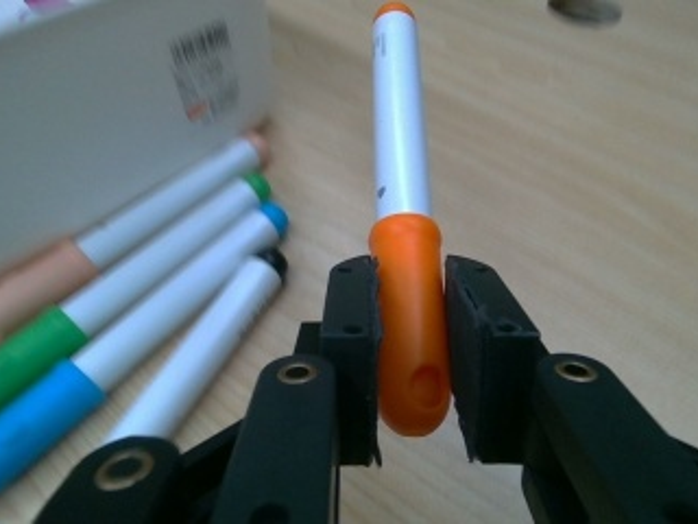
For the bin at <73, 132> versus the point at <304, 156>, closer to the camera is the bin at <73, 132>.
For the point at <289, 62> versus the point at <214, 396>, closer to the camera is the point at <214, 396>.
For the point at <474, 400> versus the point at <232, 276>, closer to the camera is the point at <474, 400>.
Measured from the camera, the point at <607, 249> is 18.9 centimeters away.
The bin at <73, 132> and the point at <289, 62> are 14.9 centimeters apart.
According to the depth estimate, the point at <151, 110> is 17.0 centimeters from the camera.
